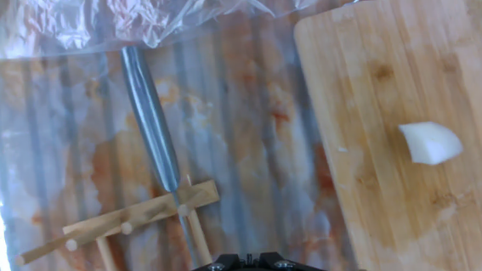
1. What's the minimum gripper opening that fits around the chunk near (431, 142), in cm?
3.9 cm.
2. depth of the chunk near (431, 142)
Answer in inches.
12.4 in.
